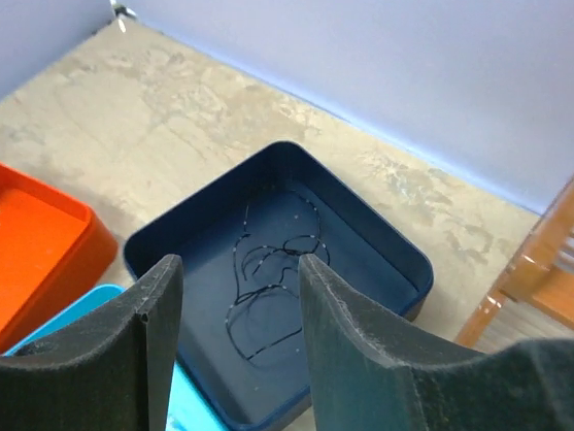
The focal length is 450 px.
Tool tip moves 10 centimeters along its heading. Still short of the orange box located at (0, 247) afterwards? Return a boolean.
true

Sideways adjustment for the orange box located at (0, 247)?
left by 9.8 inches

